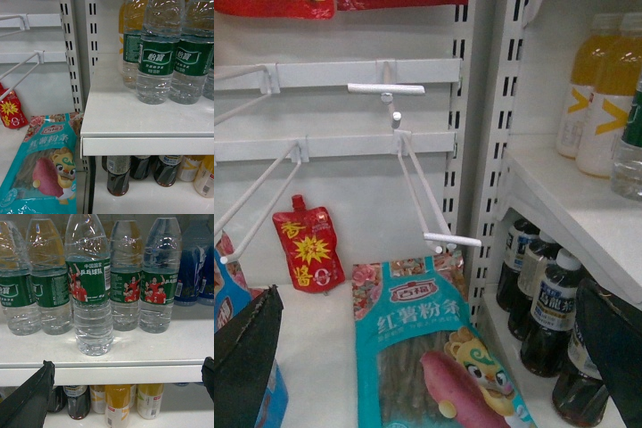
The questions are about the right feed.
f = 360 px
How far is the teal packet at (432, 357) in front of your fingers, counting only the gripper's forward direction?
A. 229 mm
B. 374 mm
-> A
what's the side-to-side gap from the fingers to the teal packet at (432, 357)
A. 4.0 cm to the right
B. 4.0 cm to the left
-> A
